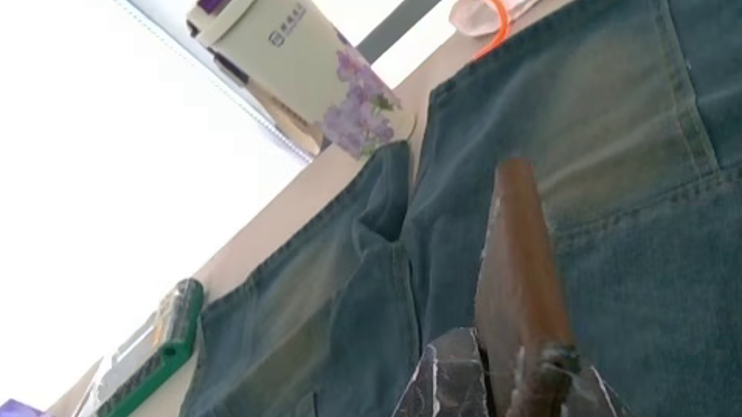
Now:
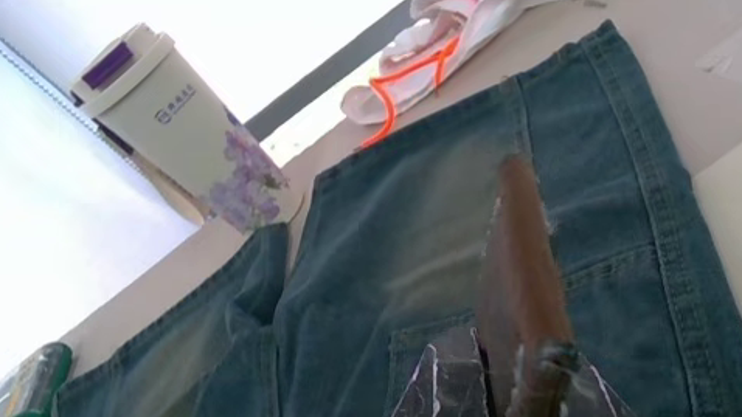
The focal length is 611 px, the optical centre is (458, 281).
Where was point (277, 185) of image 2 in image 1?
[389, 106]
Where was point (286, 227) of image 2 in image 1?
[406, 144]
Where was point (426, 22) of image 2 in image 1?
out of view
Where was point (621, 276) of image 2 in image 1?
out of view
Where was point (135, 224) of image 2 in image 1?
[252, 159]
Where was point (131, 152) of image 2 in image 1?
[246, 81]
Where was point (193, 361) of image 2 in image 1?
[322, 282]
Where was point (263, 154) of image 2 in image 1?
[374, 75]
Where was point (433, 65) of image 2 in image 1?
out of view
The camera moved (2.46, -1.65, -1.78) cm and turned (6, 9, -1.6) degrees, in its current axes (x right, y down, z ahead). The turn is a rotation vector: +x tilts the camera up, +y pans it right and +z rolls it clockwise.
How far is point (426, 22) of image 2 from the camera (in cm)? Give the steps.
Match in image 1: out of view, so can't triangulate
Depth ≈ 57.7 cm
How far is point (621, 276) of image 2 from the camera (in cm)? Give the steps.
Match in image 1: out of view, so can't triangulate
Depth ≈ 27.6 cm
